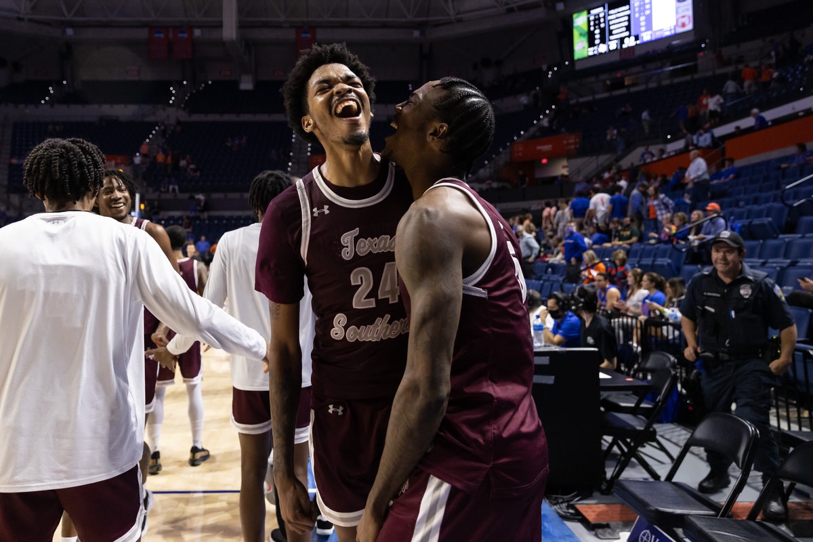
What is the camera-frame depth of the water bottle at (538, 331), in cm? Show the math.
Edge pixels: (538, 314), (539, 346)
Physical size across the view ≈ 29.2 cm
Size in the image = √((539 − 538)² + (346 − 314)²) = 32 px
Focal length ≈ 610 px
Distance = focal length × physical size / size in the image = 610 × 29.2 / 32 = 556.6 cm
